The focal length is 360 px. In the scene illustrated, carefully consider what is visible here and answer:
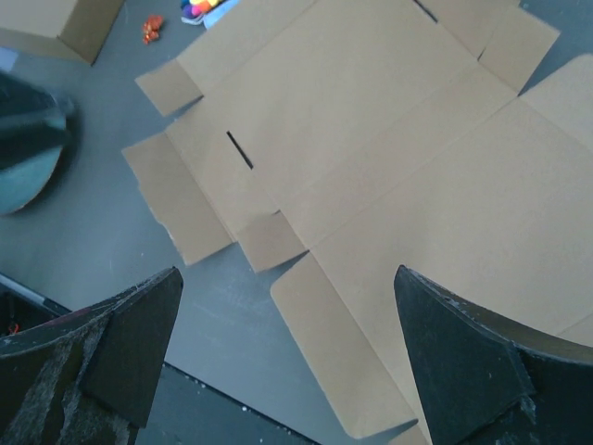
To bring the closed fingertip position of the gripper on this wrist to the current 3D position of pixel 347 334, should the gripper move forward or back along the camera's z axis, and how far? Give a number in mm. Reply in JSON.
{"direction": "forward", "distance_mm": 202}

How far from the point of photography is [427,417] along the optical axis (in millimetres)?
116

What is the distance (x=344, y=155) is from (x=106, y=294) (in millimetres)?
343

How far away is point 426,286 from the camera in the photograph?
0.120 metres

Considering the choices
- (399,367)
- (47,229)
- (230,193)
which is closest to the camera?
(399,367)

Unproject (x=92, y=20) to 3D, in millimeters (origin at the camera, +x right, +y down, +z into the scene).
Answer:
(-311, -312, 546)

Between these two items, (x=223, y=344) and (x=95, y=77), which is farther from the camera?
(x=95, y=77)

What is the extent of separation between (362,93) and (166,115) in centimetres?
26.0

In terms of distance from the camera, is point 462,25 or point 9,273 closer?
point 462,25

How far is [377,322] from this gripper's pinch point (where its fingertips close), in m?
0.224

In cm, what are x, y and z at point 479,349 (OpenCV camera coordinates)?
(4.3, 2.9, 8.4)

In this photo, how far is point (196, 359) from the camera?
0.397 metres

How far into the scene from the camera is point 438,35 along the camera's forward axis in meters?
0.390

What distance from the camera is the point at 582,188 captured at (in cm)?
31.4

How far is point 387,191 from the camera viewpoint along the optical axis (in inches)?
14.57

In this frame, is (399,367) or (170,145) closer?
(399,367)

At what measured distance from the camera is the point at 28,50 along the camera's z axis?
2.049 ft

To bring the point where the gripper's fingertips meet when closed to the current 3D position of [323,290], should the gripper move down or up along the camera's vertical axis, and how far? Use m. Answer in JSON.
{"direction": "down", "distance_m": 0.046}

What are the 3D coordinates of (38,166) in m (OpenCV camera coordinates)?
(-0.393, -0.090, 0.546)

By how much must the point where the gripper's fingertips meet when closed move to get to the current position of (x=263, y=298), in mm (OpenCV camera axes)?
(-31, 57, 239)

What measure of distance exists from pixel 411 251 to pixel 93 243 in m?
0.409

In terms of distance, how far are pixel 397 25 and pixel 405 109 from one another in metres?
0.108

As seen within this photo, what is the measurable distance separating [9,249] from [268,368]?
0.450 metres

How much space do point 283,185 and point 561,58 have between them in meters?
0.300

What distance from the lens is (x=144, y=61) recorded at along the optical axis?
21.00 inches

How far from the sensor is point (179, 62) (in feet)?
1.663

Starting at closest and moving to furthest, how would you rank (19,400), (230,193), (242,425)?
1. (19,400)
2. (242,425)
3. (230,193)
